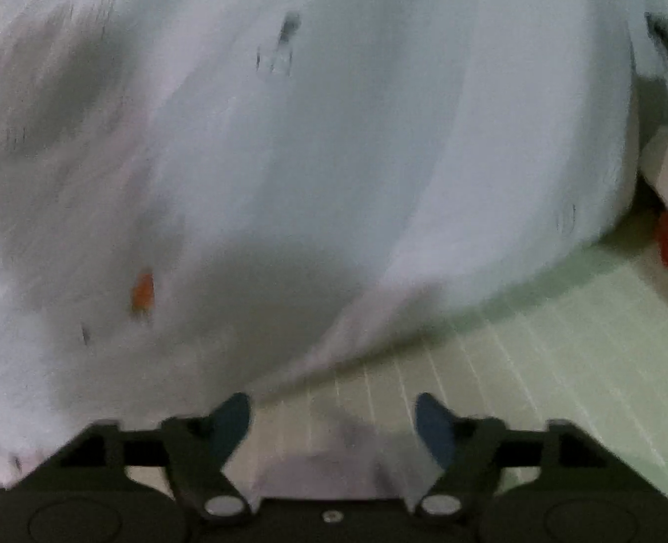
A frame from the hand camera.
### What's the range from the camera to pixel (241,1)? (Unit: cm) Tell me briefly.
Maybe 25.6 centimeters.

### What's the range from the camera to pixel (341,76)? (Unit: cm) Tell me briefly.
Maybe 28.3 centimeters.

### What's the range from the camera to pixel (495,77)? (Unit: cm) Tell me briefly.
Maybe 27.4 centimeters.

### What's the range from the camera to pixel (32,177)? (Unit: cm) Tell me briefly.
Maybe 30.0 centimeters.

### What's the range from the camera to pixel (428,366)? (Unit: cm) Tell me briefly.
Maybe 37.9 centimeters.

